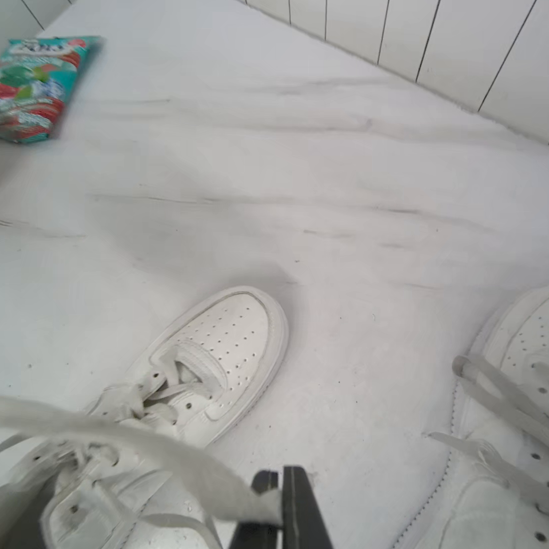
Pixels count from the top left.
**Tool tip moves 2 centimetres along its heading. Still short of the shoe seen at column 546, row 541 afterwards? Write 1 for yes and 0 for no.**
1

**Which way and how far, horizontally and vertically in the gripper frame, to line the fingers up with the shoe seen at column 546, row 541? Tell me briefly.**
The gripper should go 0.132 metres right and 0.087 metres down.

